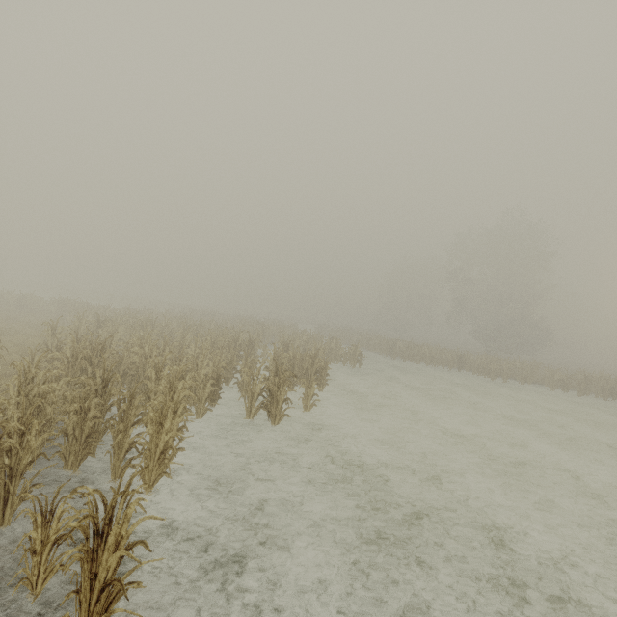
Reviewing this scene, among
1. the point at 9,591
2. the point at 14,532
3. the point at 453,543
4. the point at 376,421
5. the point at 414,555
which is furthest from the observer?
the point at 376,421

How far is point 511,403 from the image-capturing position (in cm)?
1738

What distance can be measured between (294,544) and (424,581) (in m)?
2.01

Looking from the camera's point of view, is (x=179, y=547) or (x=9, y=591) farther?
(x=179, y=547)

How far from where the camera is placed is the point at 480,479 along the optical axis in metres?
8.09

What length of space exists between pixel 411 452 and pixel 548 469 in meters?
4.27

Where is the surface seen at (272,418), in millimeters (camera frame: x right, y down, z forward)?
(-1077, 3287, 9188)

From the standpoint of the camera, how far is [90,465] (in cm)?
605

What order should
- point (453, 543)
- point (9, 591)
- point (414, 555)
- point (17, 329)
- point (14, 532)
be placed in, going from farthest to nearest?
1. point (17, 329)
2. point (453, 543)
3. point (414, 555)
4. point (14, 532)
5. point (9, 591)

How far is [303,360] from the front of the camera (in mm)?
14430

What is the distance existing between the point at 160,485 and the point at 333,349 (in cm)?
1588

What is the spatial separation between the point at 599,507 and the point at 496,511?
3.09m

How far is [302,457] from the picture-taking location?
7.82 m

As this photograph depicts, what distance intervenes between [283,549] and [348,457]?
147 inches

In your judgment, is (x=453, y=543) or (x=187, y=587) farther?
(x=453, y=543)

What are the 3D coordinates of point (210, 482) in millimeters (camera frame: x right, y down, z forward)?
(-1953, 3473, 6156)

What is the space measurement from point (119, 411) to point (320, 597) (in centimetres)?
448

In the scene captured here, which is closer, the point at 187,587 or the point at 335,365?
the point at 187,587

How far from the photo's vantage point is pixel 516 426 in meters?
13.2

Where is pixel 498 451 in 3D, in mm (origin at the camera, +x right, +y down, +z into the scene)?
(6283, 4724, 10180)

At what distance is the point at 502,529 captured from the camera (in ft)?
20.1
